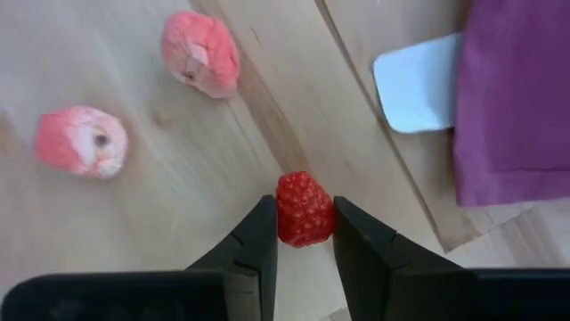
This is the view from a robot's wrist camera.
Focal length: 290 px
> the surface at x=227, y=219 further than 8 cm from cam
Answer yes or no.
yes
> Which is closer: the surface at x=41, y=227, the surface at x=214, y=35?
The surface at x=214, y=35 is nearer.
> Compute the depth of the surface at x=412, y=113 in camera coordinates. Give it in centimetres. A rough figure will do.
11 cm or so.
> Looking at this photo, what's the depth of the surface at x=411, y=61? Give it in centimetres. A rough figure will do.
11 cm.
> What's the as-the-crow-flies distance from the surface at x=41, y=227 to the surface at x=412, y=113? Give it in centimetres. A rough figure will do.
About 16 cm apart.
